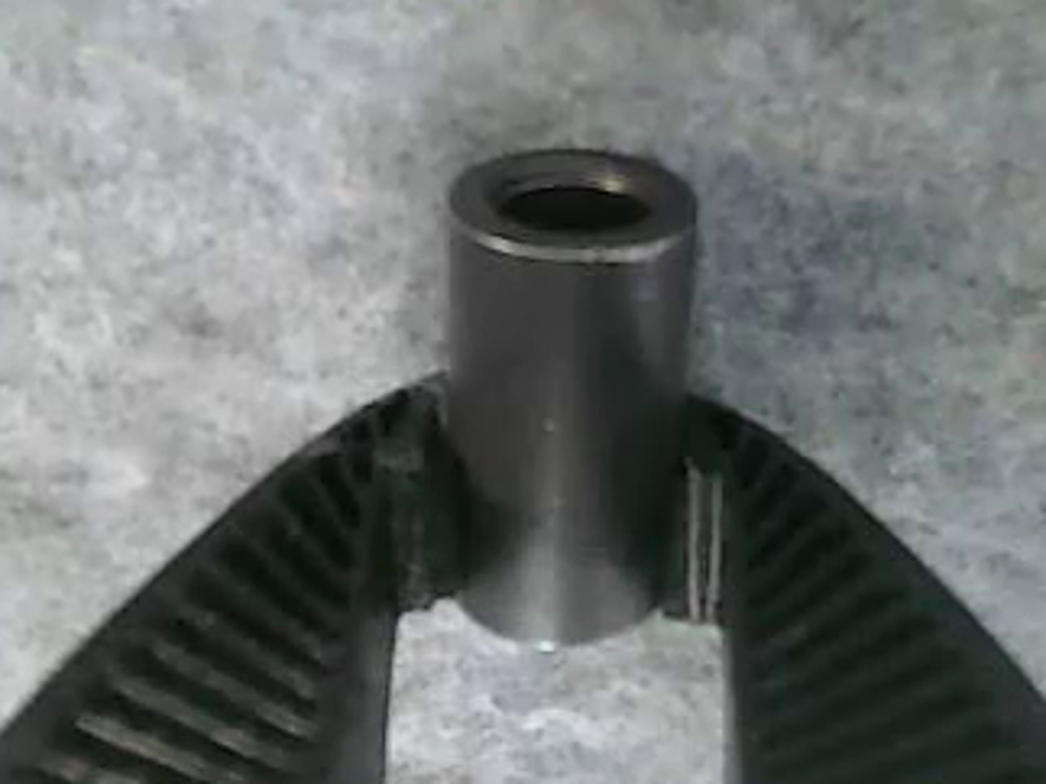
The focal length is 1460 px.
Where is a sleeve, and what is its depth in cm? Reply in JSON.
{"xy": [571, 332], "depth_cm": 10.0}
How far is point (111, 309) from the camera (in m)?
0.122
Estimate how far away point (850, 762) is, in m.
0.087
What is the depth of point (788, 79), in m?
0.113
